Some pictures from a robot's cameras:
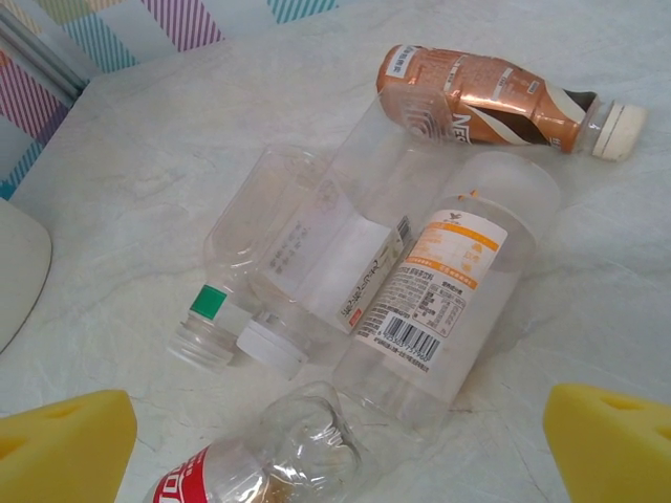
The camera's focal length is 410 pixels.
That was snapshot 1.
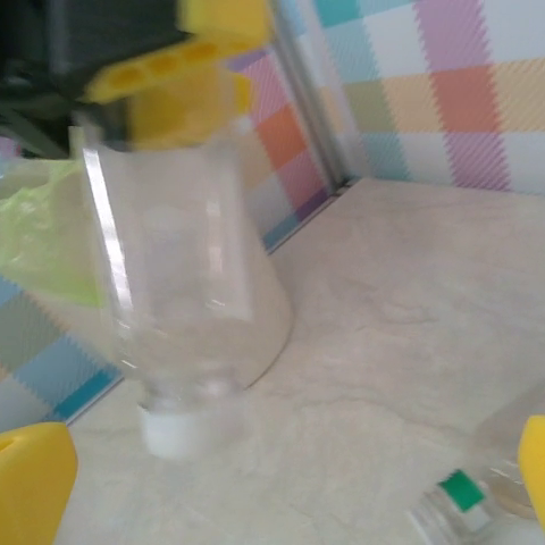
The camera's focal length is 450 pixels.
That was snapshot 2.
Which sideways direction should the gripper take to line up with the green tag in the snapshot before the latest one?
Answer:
left
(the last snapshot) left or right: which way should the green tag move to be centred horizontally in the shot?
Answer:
left
